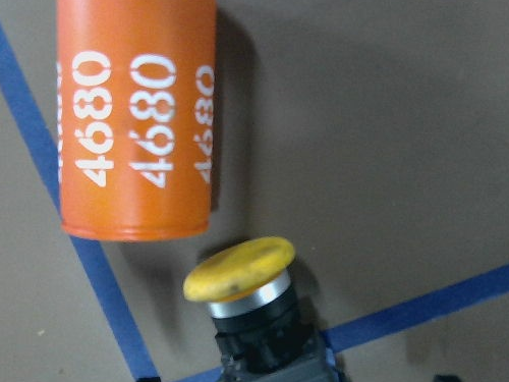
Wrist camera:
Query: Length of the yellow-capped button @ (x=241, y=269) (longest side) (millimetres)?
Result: 38 millimetres or so.
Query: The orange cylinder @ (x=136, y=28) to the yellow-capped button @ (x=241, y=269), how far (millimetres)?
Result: My estimate is 73 millimetres.
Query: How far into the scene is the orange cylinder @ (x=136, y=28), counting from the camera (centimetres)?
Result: Somewhere near 12.2 centimetres.
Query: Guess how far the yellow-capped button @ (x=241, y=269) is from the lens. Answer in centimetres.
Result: Maybe 14.2 centimetres.
